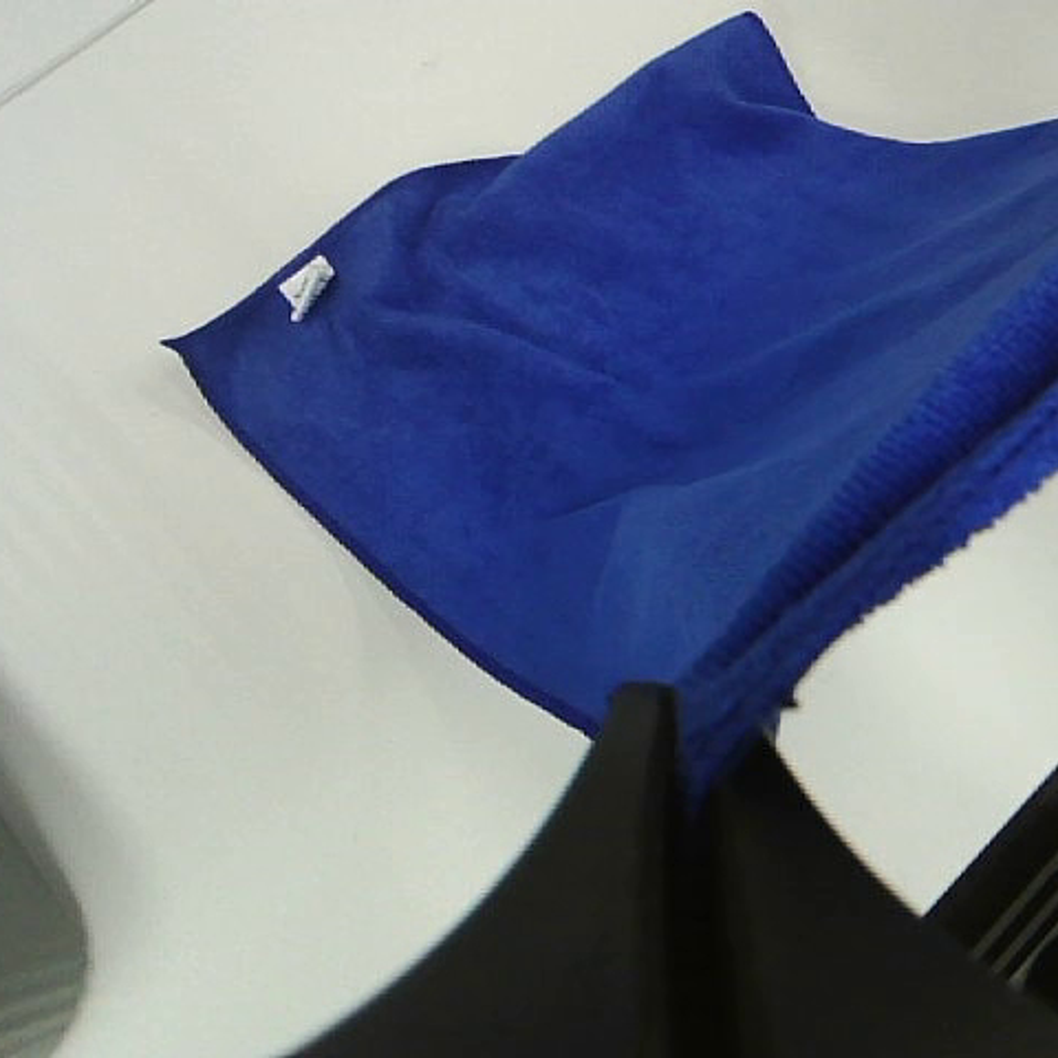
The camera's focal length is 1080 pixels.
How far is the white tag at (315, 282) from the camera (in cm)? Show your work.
Physical size ≈ 2.5 cm
Edge pixels: (289, 302), (333, 269)
Size in pixels = √((333 − 289)² + (302 − 269)²) = 55 px
Distance from the camera = focal length × physical size / size in pixels = 1080 × 2.5 / 55 = 49.1 cm
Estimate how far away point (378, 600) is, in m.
0.471
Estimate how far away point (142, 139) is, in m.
0.536
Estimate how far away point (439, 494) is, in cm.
47.5
